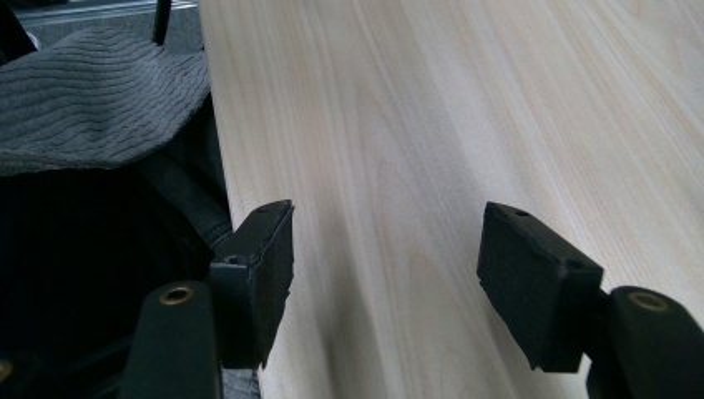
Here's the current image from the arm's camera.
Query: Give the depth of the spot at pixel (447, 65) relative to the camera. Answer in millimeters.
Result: 181 millimeters.
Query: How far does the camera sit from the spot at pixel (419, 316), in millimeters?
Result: 138 millimeters.
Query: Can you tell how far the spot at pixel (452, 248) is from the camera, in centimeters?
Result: 14.8 centimeters.
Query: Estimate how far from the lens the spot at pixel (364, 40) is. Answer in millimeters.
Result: 184 millimeters.
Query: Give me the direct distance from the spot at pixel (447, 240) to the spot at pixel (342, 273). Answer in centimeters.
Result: 4.5 centimeters.
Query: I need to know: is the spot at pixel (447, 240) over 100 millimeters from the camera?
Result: Yes.
